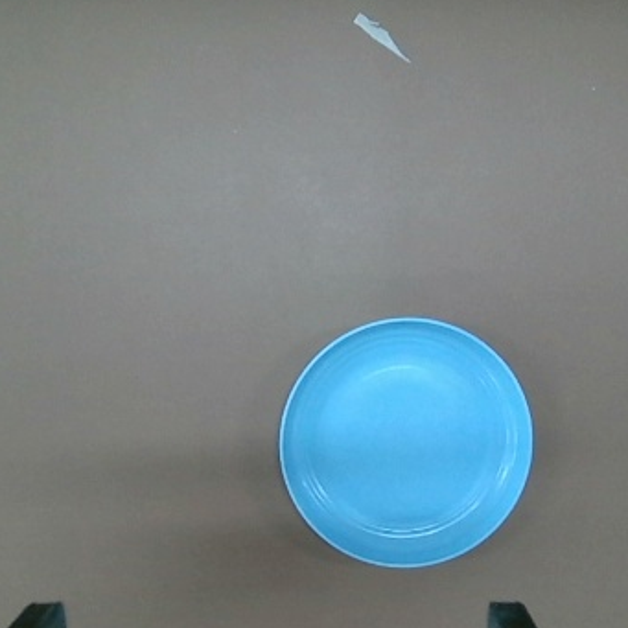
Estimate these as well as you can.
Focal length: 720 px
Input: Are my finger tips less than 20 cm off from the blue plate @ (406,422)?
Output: nope
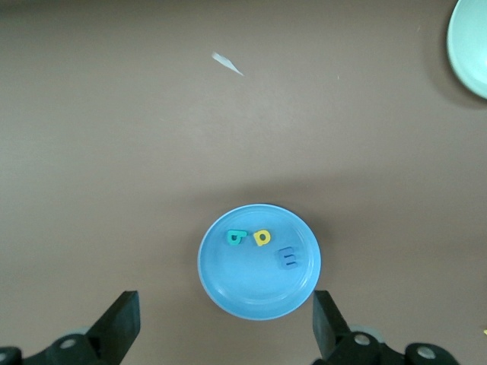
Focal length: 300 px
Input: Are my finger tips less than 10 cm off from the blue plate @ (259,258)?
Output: nope
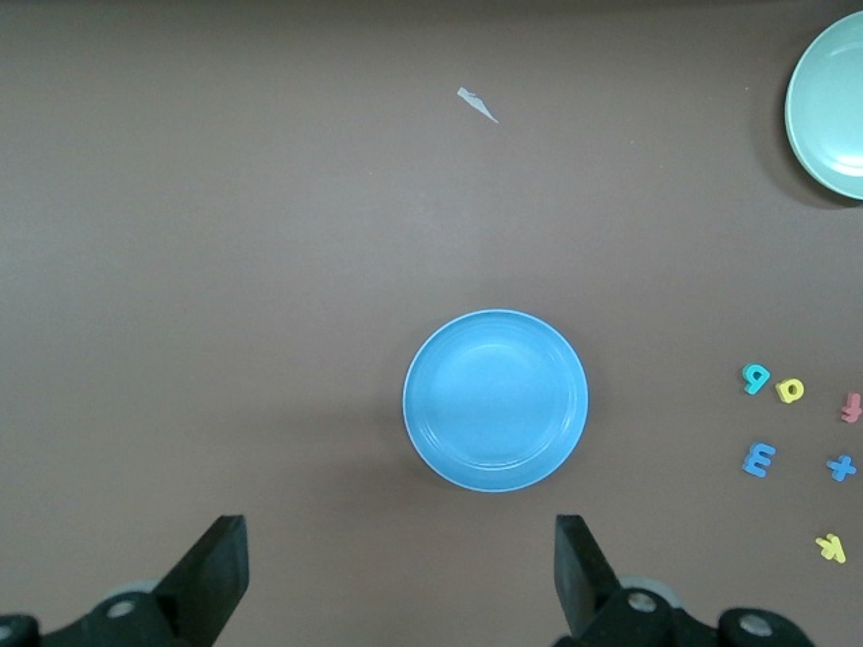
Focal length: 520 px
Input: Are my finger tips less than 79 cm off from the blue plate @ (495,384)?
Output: yep
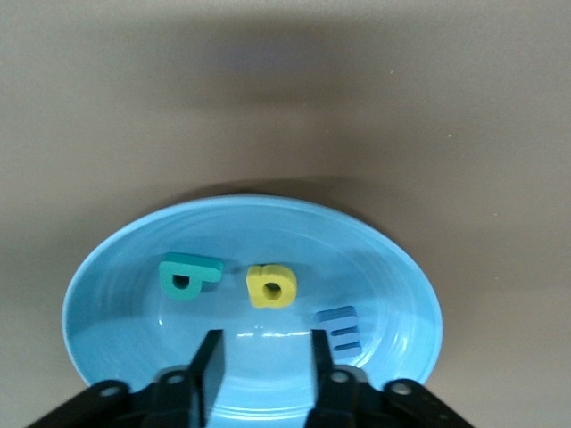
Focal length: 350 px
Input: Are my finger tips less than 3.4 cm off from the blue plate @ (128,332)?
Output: nope
